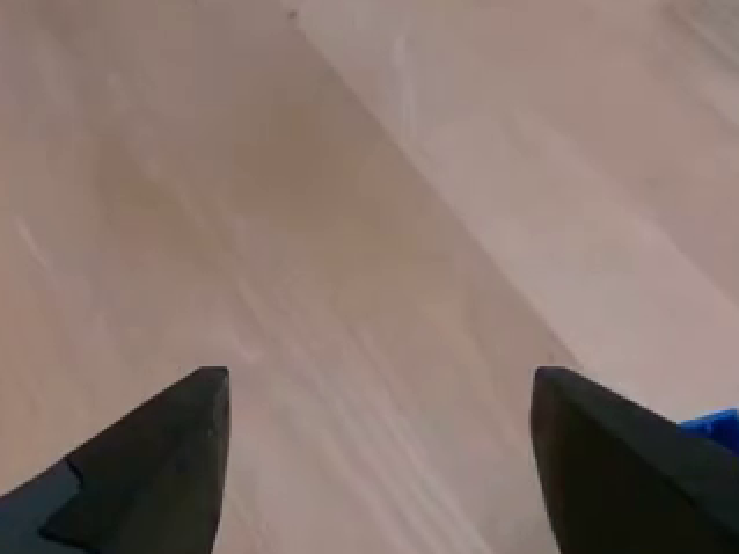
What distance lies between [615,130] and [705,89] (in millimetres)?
36

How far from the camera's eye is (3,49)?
280 mm

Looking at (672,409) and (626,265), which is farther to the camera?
(626,265)

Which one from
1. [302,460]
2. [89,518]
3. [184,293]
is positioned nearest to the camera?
[89,518]

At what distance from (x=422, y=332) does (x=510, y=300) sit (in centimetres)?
2.7

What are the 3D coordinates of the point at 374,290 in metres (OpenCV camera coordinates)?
(0.001, 0.004, 0.218)

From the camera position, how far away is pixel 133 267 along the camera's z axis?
0.739ft

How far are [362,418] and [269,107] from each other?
11.7cm

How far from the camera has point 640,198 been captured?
0.232 meters

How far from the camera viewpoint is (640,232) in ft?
0.740

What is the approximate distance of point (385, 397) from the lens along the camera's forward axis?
0.201 metres

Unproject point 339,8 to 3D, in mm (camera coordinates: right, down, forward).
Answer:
(-12, -102, 283)

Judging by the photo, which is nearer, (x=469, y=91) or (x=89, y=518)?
(x=89, y=518)

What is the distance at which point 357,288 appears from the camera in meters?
0.219

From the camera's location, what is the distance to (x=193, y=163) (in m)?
0.246

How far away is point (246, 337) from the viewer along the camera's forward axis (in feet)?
0.694

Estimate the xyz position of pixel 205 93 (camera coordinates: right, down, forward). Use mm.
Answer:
(-59, -65, 263)

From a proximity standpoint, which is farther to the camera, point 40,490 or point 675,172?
point 675,172

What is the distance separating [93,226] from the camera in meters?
0.234

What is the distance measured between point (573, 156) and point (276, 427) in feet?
0.410

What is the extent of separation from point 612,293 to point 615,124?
64mm

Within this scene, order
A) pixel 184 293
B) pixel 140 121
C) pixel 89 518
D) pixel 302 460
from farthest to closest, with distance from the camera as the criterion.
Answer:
1. pixel 140 121
2. pixel 184 293
3. pixel 302 460
4. pixel 89 518

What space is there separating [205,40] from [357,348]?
14.1cm
